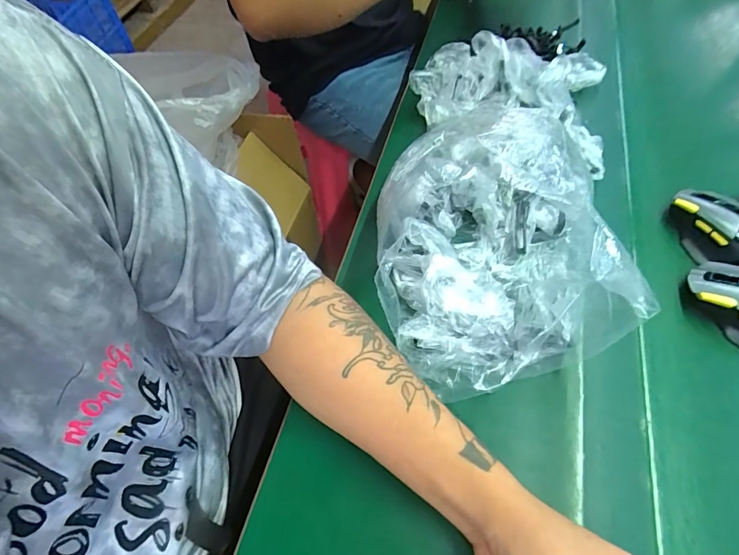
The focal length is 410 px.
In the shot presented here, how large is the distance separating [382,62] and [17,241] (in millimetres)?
768

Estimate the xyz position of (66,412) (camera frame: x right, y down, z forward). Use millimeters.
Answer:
(-167, 75, 228)

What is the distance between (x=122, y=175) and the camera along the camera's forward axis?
208 mm

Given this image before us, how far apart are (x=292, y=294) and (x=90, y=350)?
0.15 metres

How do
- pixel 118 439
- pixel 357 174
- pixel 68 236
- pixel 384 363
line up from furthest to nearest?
1. pixel 357 174
2. pixel 384 363
3. pixel 118 439
4. pixel 68 236

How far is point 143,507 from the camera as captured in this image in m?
0.31

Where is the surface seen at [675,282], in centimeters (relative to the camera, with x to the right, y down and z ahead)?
(29.9, 0.5, 40.3)

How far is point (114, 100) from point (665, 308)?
1.496 ft

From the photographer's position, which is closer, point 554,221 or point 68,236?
point 68,236

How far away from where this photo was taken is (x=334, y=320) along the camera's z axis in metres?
0.34

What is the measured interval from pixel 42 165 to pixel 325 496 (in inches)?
11.58

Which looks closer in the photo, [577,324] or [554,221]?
[577,324]

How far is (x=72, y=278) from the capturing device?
0.669 feet

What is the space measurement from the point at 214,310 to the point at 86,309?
0.315 feet

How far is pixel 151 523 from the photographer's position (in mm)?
314

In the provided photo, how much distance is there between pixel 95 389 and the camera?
0.757 ft

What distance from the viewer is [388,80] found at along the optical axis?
775 mm

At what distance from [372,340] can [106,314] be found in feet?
0.61

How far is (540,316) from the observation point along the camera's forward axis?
39.1cm

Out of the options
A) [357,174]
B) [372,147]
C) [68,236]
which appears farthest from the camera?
[357,174]

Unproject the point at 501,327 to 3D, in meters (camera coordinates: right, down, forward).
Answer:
(0.121, 0.045, 0.379)

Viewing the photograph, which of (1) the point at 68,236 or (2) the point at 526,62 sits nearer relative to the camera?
(1) the point at 68,236

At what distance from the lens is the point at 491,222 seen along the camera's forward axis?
1.370ft
